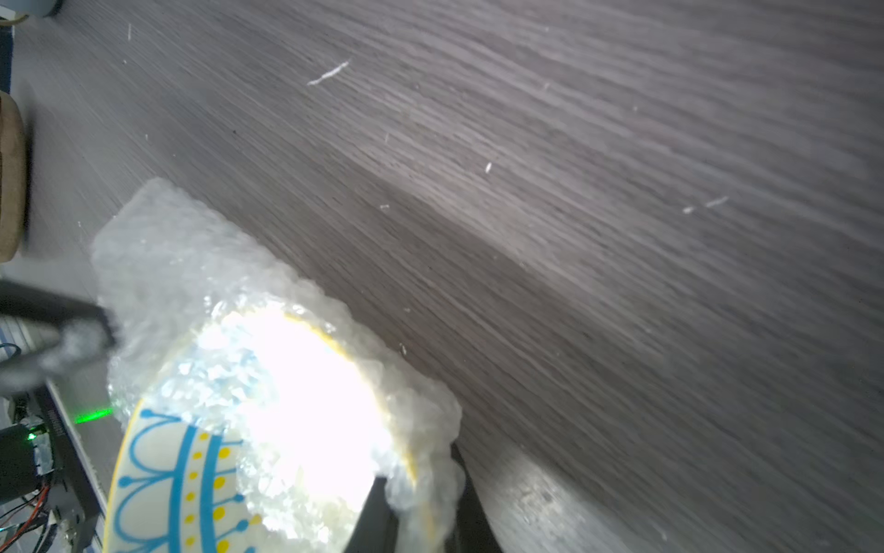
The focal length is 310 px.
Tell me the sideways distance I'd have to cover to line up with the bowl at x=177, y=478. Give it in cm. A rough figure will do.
left: 10
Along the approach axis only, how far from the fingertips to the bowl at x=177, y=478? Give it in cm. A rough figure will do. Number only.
1
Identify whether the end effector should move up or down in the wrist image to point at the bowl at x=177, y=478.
down
